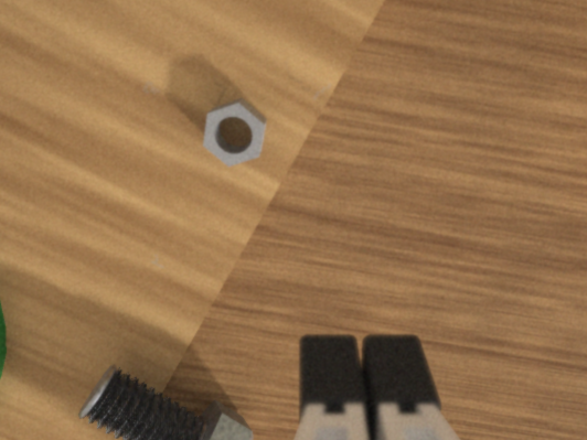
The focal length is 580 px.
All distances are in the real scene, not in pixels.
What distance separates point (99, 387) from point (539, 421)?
0.122 m

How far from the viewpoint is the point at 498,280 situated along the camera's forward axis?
0.488 ft

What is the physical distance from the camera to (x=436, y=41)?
0.128 m

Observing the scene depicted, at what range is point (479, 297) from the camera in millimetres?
151

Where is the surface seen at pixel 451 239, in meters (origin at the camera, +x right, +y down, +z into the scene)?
(0.040, 0.005, 0.145)

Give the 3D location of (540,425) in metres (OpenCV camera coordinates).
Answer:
(0.071, 0.059, 0.165)

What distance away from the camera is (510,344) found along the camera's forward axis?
156 mm

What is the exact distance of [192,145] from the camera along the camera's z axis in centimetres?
13.8

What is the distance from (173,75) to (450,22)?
0.063m

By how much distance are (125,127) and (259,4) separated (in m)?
0.042

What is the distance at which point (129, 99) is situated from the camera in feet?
0.441

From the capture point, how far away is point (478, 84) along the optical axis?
131 millimetres

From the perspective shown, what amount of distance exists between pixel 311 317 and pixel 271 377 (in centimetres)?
2.3

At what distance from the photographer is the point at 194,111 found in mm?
135

